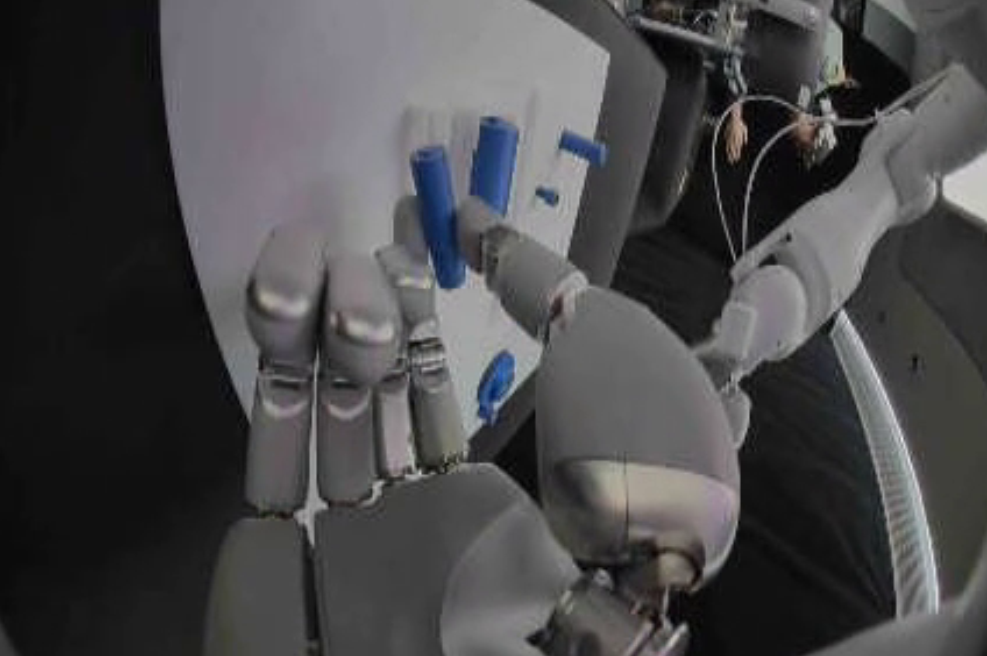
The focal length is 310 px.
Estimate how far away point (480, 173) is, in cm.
17.7
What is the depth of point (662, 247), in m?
2.34
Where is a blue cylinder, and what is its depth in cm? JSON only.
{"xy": [492, 161], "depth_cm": 17.2}
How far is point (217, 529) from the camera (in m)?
0.14
